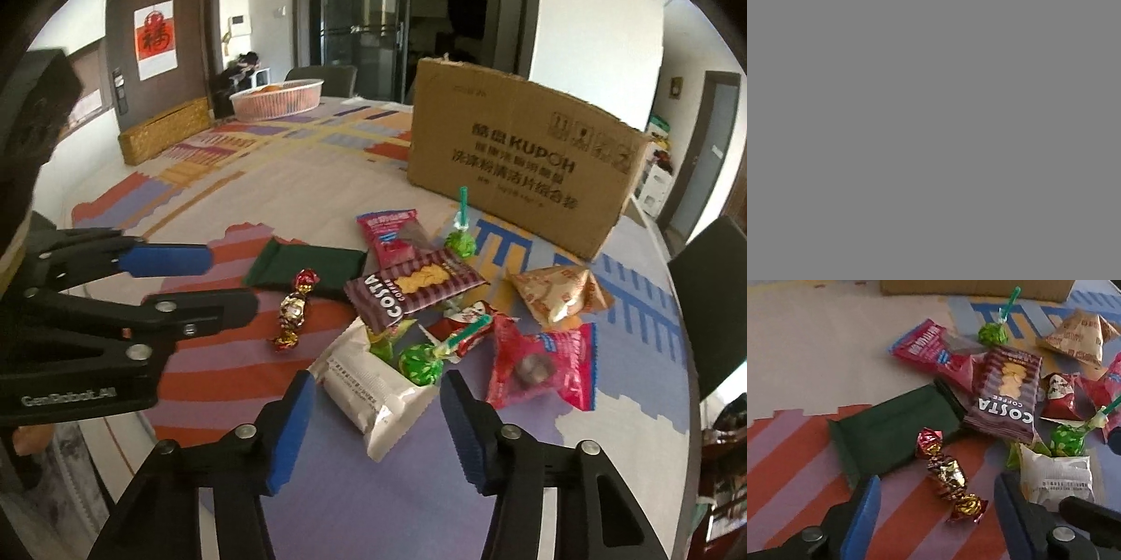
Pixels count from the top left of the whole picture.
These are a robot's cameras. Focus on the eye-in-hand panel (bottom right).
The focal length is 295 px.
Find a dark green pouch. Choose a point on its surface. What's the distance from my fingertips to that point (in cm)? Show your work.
Where the fingertips would meet: at (936, 480), depth ≈ 13.1 cm
Dark green pouch: at (892, 433), depth ≈ 18.4 cm
Ahead = object depth − fingertip depth = 18.4 − 13.1 = 5.3 cm
Right of the fingertips ≈ -2.8 cm
Down from the fingertips ≈ -1.7 cm
Straight-line distance = √(ahead² + right² + down²) = √(5.3² + (-2.8)² + (-1.7)²) = 6.2 cm
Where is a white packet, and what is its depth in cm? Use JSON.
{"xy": [1058, 476], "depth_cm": 15.3}
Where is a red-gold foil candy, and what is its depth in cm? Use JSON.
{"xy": [950, 476], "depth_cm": 15.8}
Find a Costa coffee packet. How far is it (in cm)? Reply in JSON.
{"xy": [1005, 393], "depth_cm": 19.8}
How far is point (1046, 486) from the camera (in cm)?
14.9
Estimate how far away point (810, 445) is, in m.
0.182
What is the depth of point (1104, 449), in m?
0.199
